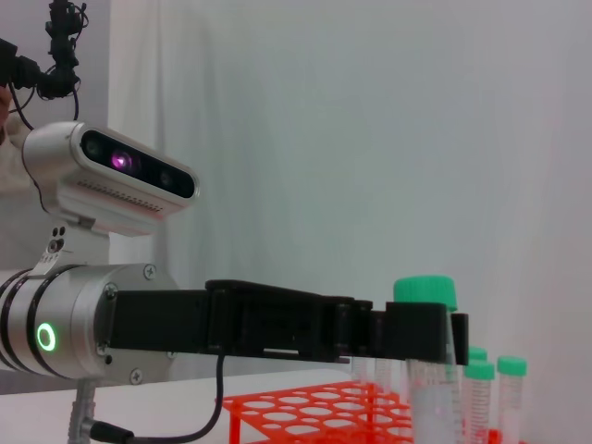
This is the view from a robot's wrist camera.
How far does the camera sit from the point at x=401, y=222? Roughly is fine. Reply in plain English. The point at x=401, y=222 appears at a camera distance of 70 cm.
what is distance between the point at x=472, y=303 and the point at x=347, y=252
Roughly is fine. Reply in plain English. In the real scene, the point at x=472, y=303 and the point at x=347, y=252 are separated by 20 cm, point to point.
Which of these two is further from the camera: the point at x=244, y=166, the point at x=361, y=129? Reply in plain English. Of the pair the point at x=244, y=166 and the point at x=361, y=129, the one farther out is the point at x=244, y=166.
For the point at x=236, y=84 and the point at x=472, y=303, whose distance to the camera is larger? Reply in plain English. In terms of distance to the camera, between the point at x=236, y=84 and the point at x=472, y=303 the larger belongs to the point at x=236, y=84.
How much distance separates the camera from the point at x=555, y=84? Roughly is fine. Reply in plain English. The camera depth at the point at x=555, y=84 is 56 cm.
